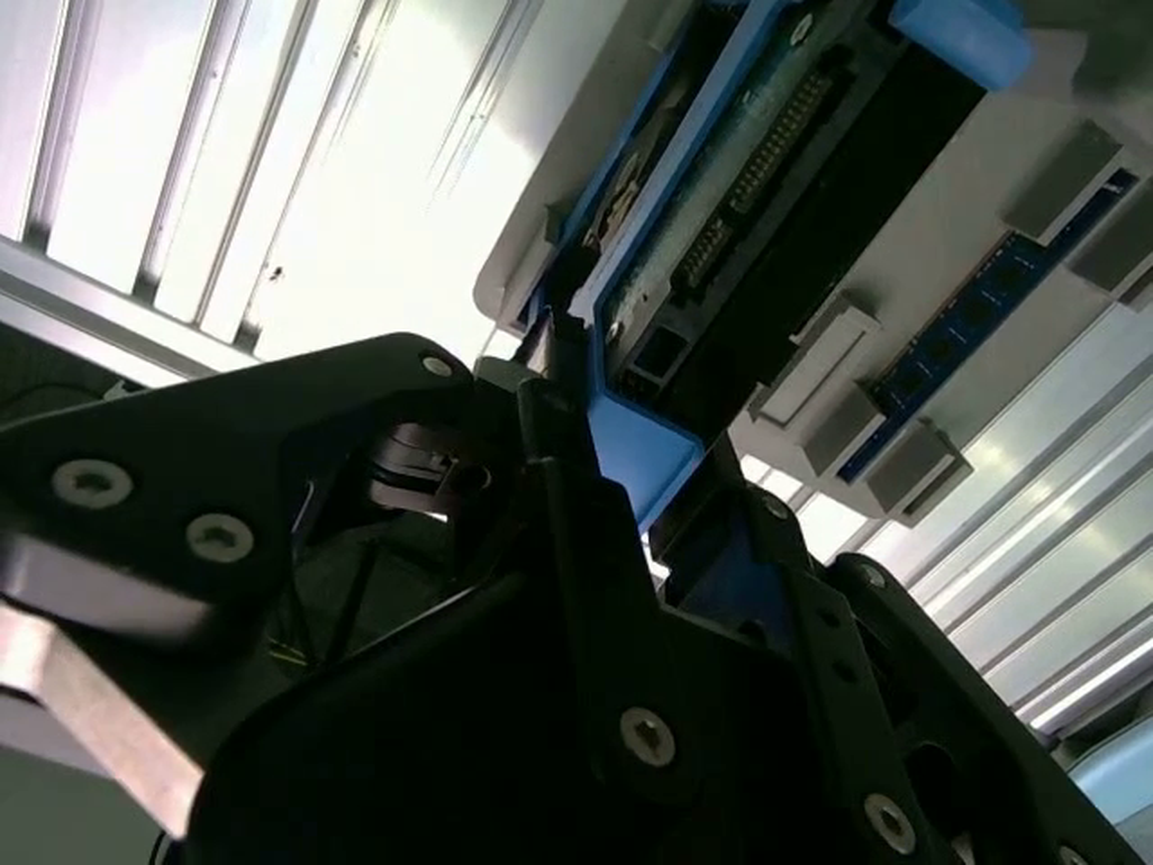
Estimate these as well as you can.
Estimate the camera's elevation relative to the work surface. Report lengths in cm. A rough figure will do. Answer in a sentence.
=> The camera is 26 centimetres above the work surface.
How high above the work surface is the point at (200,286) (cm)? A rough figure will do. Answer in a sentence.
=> The point at (200,286) is 0 centimetres above the work surface.
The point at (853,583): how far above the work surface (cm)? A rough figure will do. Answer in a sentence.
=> Relative to the work surface, the height of the point at (853,583) is 17 centimetres.
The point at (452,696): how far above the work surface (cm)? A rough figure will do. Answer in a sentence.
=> Measured up from the work surface, the point at (452,696) is at 21 centimetres.
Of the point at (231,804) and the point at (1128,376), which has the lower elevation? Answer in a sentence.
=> The one that's lower is the point at (1128,376).
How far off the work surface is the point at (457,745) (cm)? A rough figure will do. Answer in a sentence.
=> Measured up from the work surface, the point at (457,745) is at 22 centimetres.
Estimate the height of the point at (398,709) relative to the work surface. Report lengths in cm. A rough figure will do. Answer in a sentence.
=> The point at (398,709) is 22 centimetres above the work surface.
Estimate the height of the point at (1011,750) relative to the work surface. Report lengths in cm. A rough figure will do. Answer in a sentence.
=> The point at (1011,750) is 20 centimetres above the work surface.
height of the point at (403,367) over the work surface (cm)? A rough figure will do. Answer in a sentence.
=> Relative to the work surface, the height of the point at (403,367) is 17 centimetres.
